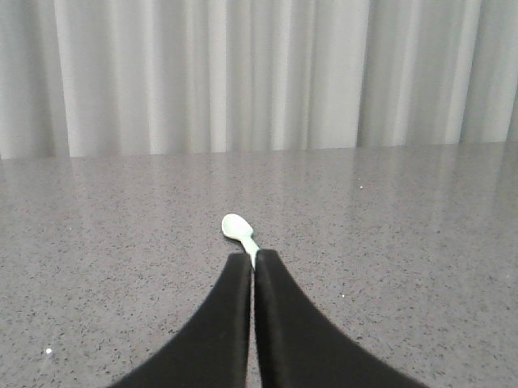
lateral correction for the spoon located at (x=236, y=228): left
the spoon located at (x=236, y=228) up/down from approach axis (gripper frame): 13.9 cm down
